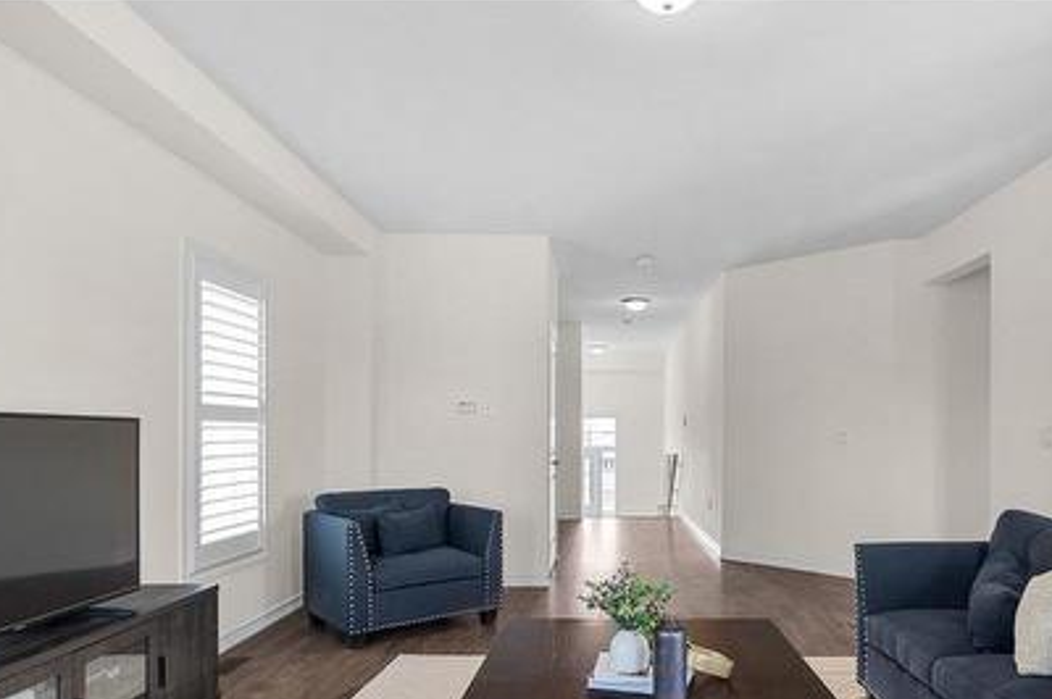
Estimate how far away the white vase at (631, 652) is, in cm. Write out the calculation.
Endpoints: (628, 629), (628, 675)
Physical size ≈ 13.9 cm
Apparent size = 675 - 629 = 46 px
Focal length ≈ 730 px
Distance = focal length * physical size / apparent size = 730 * 13.9 / 46 = 220.6 cm
